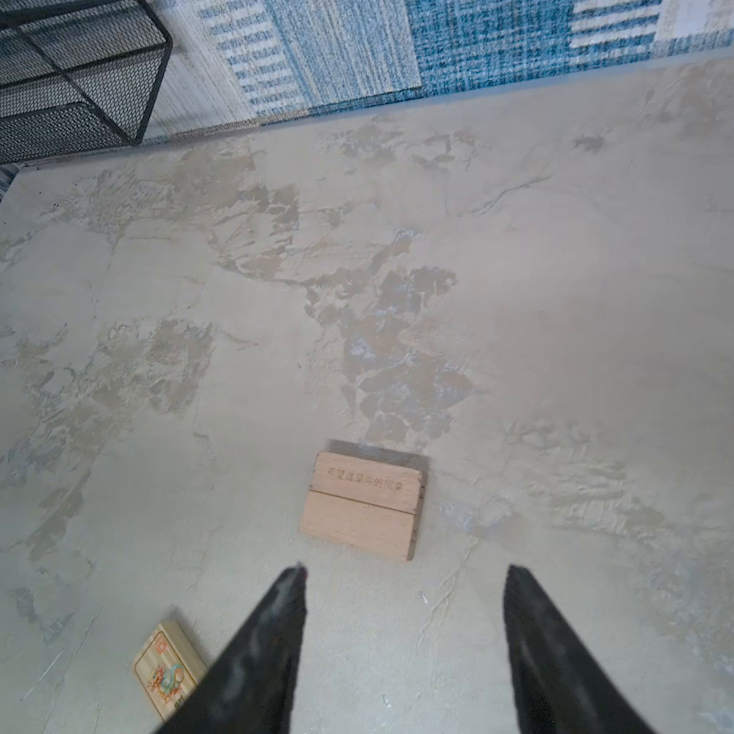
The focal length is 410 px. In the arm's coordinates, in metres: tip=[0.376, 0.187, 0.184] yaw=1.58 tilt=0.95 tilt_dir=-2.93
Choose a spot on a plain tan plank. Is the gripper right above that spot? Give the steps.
Plain tan plank: at (385, 485)
Where the gripper would land: (482, 583)
Offset right in the image ≈ -0.054 m
Offset up in the image ≈ 0.052 m
Image right, in the arm's axes = (cos(yaw), sin(yaw)) = (cos(1.58), sin(1.58)) = (-0.009, 1.000)
Image up, in the arm's axes = (-sin(yaw), cos(yaw)) = (-1.000, -0.009)
Move = offset right × image right + offset up × image up = -0.054 × (-0.009, 1.000) + 0.052 × (-1.000, -0.009) = (-0.052, -0.054) m
Goal = tip + move = (0.376, 0.187) + (-0.052, -0.054) = (0.324, 0.133) m
Distance to move = √((-0.052)² + (-0.054)²) = 0.075 m
Lined up (within 0.02 m)? 0.075 ≥ 0.02, so no
